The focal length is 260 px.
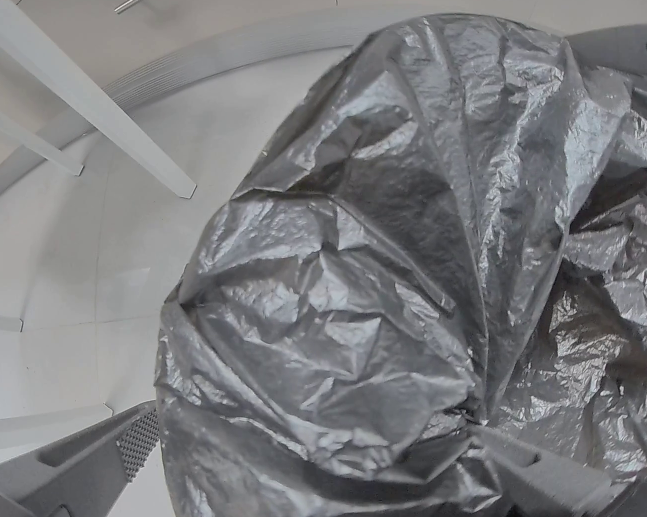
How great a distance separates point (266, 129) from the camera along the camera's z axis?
1.268 ft

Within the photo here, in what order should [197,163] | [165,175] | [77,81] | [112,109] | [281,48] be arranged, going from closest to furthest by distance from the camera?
[77,81]
[112,109]
[165,175]
[197,163]
[281,48]

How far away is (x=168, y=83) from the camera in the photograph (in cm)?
42.0

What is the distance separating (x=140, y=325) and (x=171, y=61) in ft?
1.593

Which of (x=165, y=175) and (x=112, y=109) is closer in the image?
(x=112, y=109)

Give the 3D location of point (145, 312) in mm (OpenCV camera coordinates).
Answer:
(-255, 76, 308)

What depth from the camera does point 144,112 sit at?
42.9 cm

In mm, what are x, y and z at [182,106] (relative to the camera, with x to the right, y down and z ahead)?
(-266, -309, 421)

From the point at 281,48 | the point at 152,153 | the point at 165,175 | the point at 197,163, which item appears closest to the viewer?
the point at 152,153

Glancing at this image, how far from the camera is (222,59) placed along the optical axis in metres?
0.413

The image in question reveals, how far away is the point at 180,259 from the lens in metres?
0.330

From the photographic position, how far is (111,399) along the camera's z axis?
0.884 feet

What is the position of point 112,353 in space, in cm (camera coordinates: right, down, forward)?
(-31.5, 14.1, 29.1)

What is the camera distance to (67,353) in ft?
0.951

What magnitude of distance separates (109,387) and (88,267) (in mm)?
212

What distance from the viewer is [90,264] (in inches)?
13.22

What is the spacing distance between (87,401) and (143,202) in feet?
1.150

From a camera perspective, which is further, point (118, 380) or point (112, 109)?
point (118, 380)

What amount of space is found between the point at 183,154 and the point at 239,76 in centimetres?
20.4

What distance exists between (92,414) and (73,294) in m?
0.225

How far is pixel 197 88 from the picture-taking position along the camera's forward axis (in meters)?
0.434

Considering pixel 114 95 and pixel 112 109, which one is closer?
pixel 112 109

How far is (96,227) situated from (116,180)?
3.86 inches
